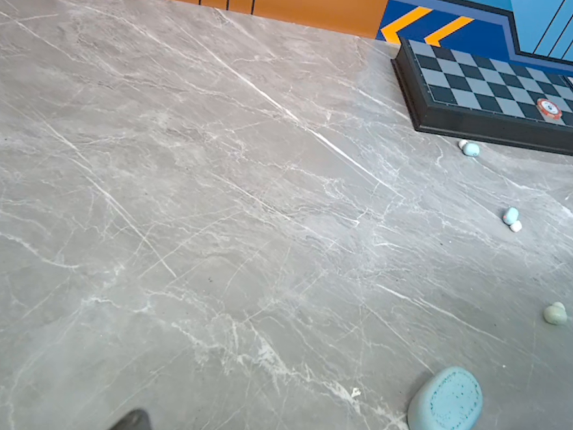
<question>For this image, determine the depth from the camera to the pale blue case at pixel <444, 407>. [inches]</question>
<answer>11.6</answer>
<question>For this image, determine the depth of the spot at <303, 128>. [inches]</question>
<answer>19.6</answer>
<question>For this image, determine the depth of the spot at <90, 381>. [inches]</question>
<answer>12.1</answer>
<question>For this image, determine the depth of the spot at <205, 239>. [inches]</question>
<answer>15.2</answer>
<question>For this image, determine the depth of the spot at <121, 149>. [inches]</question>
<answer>16.9</answer>
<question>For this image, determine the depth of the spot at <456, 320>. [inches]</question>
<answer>14.7</answer>
